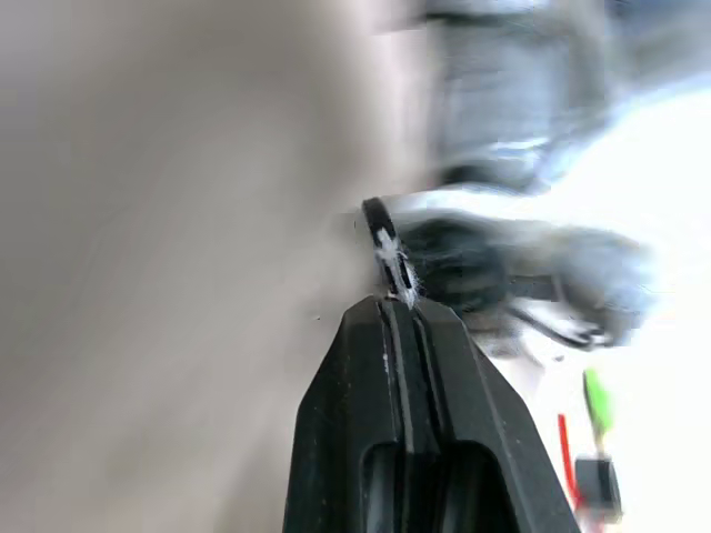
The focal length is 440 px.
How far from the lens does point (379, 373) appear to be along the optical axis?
0.211 feet

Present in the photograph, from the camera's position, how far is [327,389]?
6.5 centimetres

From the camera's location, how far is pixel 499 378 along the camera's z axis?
0.068 metres

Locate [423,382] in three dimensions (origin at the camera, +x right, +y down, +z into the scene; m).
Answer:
(0.010, 0.017, 0.065)

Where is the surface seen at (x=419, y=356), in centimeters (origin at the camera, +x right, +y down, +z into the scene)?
(1.0, 1.4, 6.9)

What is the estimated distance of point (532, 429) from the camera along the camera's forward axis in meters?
0.062

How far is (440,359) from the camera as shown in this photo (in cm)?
6.6

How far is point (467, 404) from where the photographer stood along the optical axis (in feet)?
0.197

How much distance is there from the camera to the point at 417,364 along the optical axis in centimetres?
6.7

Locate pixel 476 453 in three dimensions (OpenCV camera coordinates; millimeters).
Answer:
(16, 24, 56)

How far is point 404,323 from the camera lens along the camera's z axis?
75 mm

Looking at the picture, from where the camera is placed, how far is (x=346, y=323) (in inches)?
2.94
